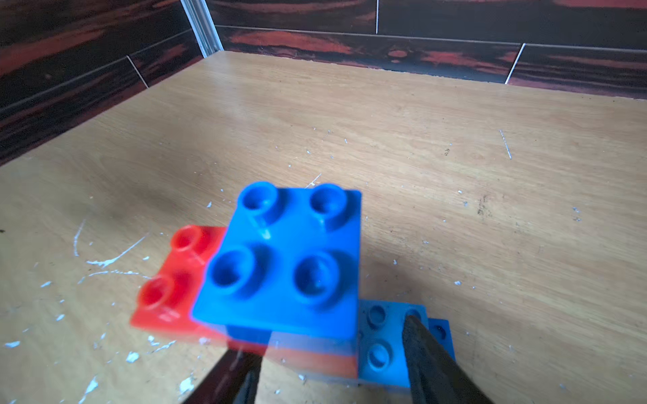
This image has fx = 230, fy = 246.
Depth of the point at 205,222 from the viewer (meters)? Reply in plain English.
I'd say 0.228 meters.
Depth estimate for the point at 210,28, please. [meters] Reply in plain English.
Roughly 0.593 meters from the viewpoint.
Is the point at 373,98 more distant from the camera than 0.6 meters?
no
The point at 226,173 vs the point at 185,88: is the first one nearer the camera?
yes
